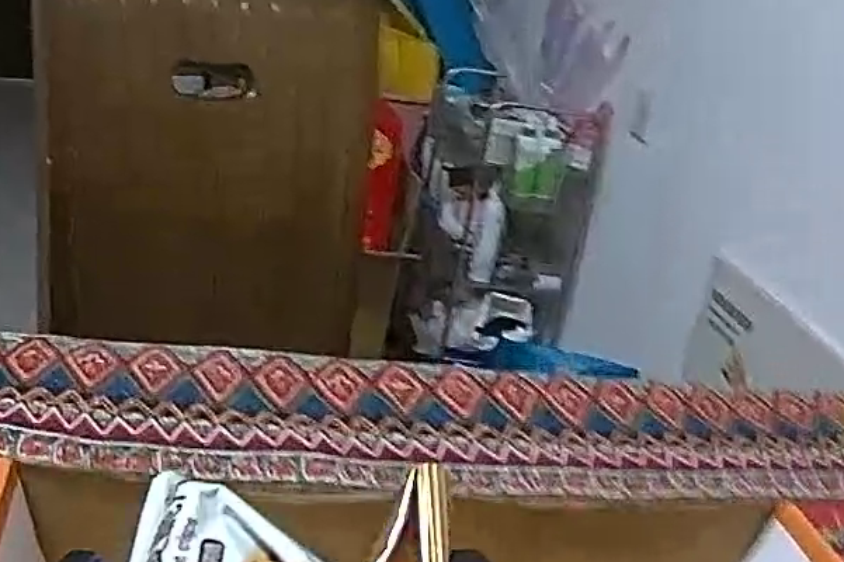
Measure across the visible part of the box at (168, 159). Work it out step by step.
True span ≈ 37.1 cm
Endpoints: (39, 151), (366, 173)
Apparent span = √((366 − 39)² + (173 − 151)²) = 328 px
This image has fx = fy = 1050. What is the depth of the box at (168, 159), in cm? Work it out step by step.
Depth = focal length × true span / apparent span = 1050 × 37.1 / 328 = 118.8 cm
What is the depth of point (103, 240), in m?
1.116
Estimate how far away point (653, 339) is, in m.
1.787
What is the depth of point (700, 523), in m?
0.415
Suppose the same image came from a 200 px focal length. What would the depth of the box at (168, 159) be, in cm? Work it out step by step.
Depth = focal length × true span / apparent span = 200 × 37.1 / 328 = 22.6 cm
